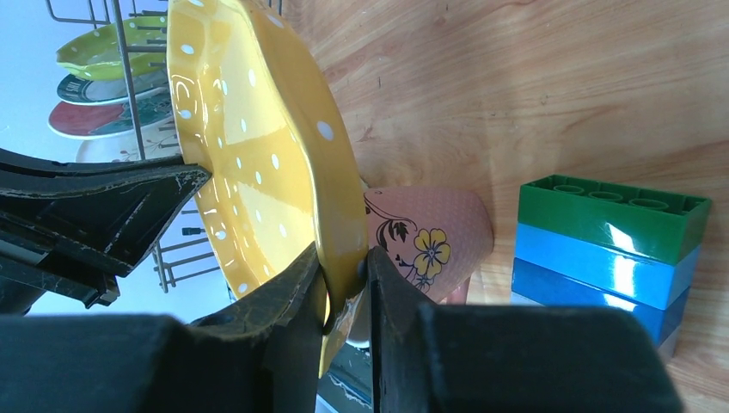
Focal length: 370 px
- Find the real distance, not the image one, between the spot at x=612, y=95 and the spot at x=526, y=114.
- 42 mm
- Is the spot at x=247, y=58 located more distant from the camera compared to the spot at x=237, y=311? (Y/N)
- Y
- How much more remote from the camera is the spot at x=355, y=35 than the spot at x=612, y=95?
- 140 mm
